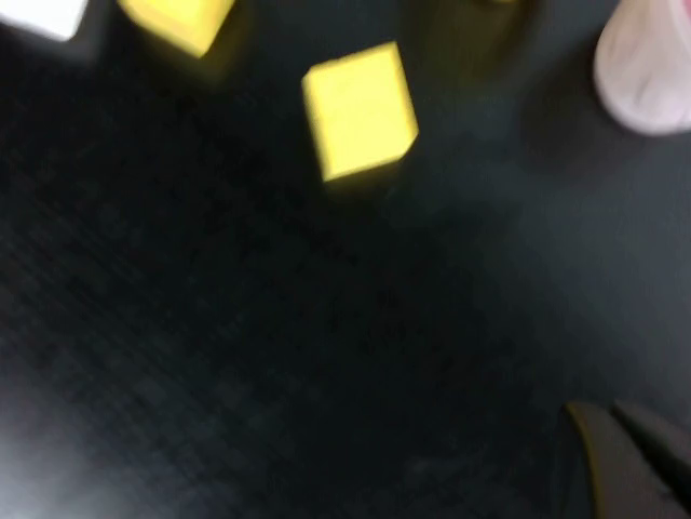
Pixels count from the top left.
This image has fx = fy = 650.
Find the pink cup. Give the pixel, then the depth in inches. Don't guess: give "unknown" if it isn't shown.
<649, 77>, 10.2 in
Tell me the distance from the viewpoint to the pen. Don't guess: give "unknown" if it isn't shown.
unknown
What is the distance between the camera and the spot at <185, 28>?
I'd estimate 10.8 in.
